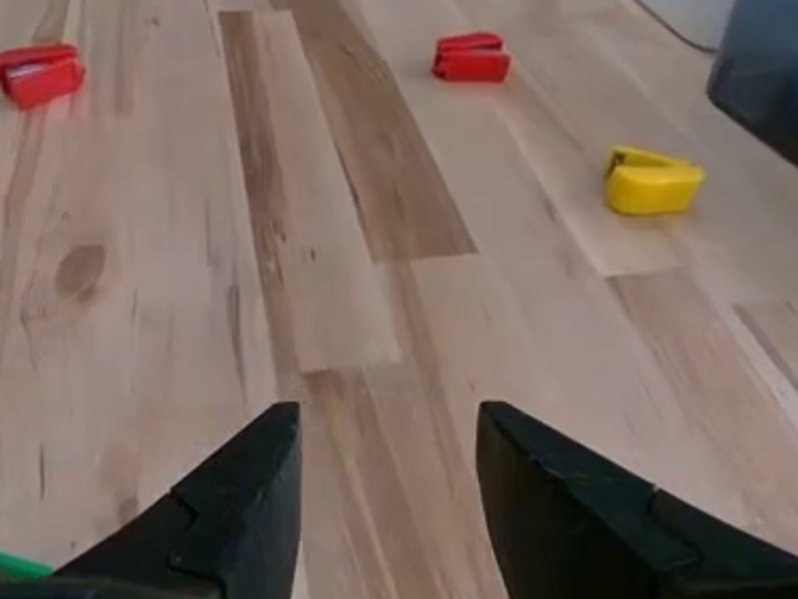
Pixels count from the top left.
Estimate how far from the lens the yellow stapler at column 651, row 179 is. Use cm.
The yellow stapler at column 651, row 179 lies at roughly 29.3 cm from the camera.
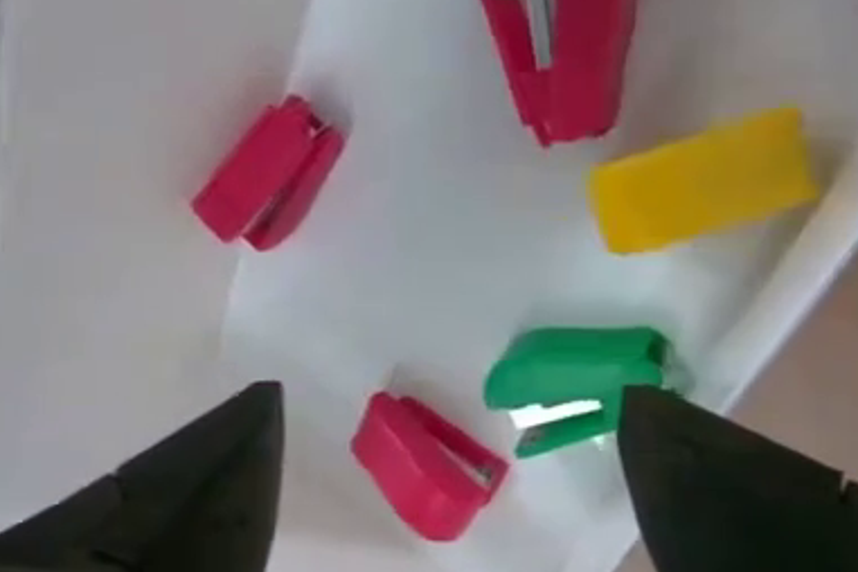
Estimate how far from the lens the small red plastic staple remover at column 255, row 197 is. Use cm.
The small red plastic staple remover at column 255, row 197 lies at roughly 18.6 cm from the camera.
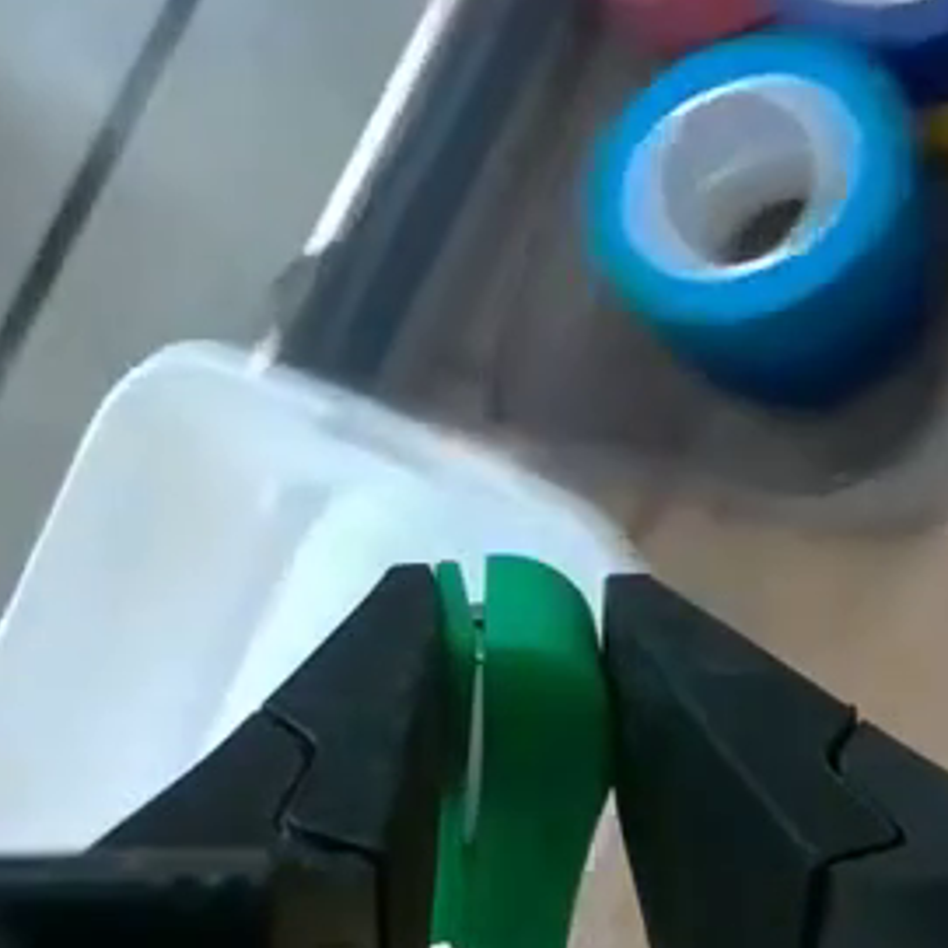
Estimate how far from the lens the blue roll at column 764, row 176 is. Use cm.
The blue roll at column 764, row 176 lies at roughly 22.7 cm from the camera.
